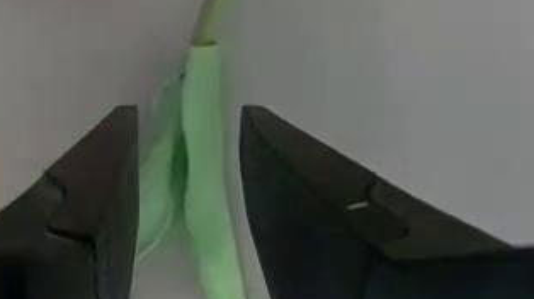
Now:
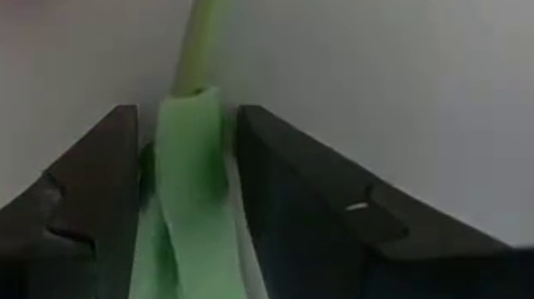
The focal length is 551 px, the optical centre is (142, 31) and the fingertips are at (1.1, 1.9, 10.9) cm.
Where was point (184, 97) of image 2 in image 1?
[202, 46]
